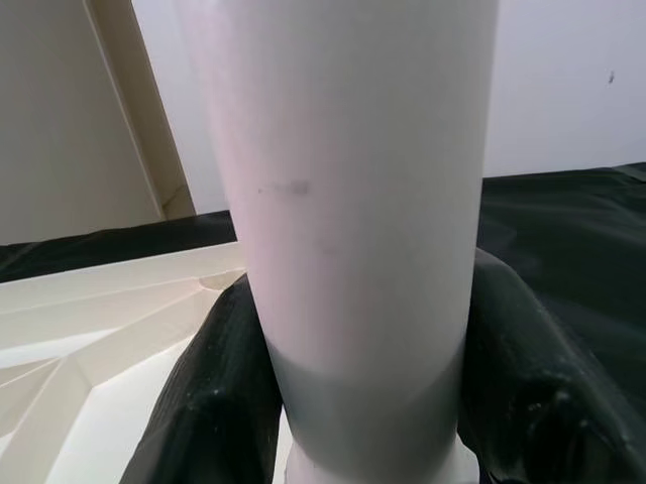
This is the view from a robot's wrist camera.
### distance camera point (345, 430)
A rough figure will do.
About 6 centimetres.

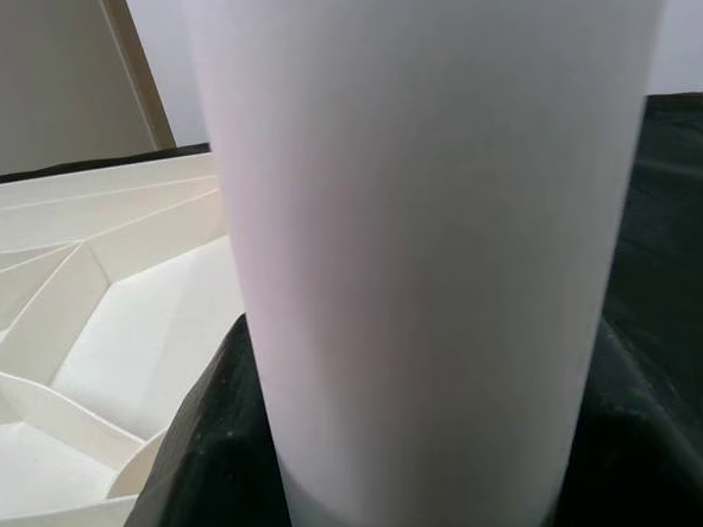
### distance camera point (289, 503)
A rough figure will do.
About 6 centimetres.

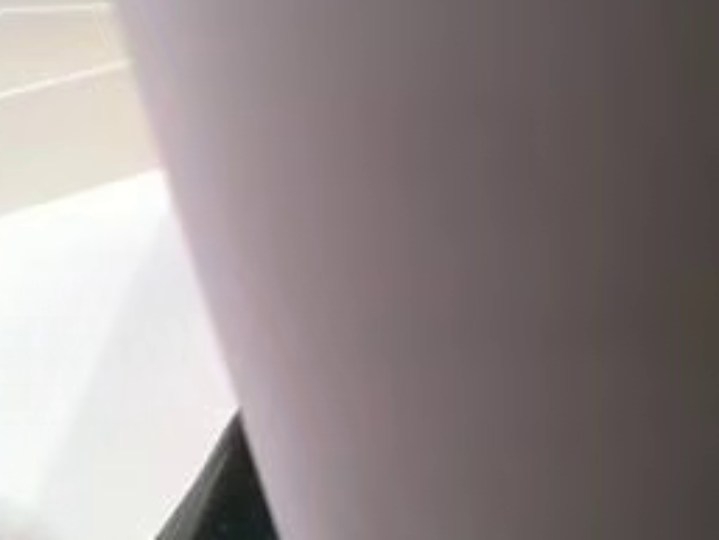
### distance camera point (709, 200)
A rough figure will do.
About 4 centimetres.

